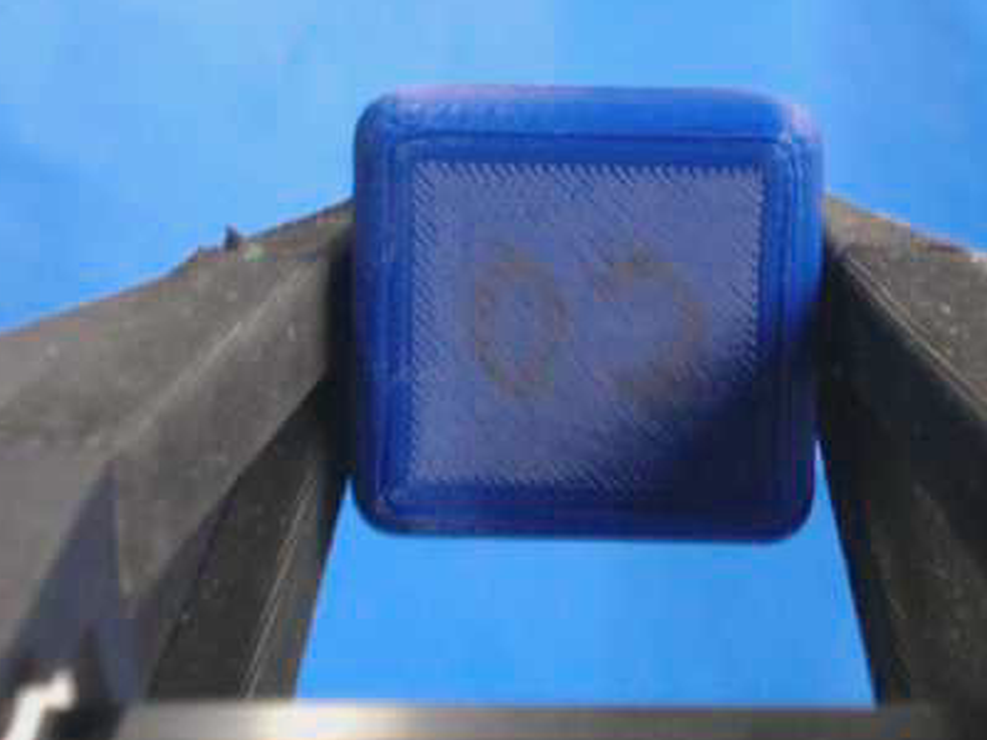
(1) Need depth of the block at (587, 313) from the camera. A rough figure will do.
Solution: Roughly 6in
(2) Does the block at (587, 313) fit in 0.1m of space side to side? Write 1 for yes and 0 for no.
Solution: 1
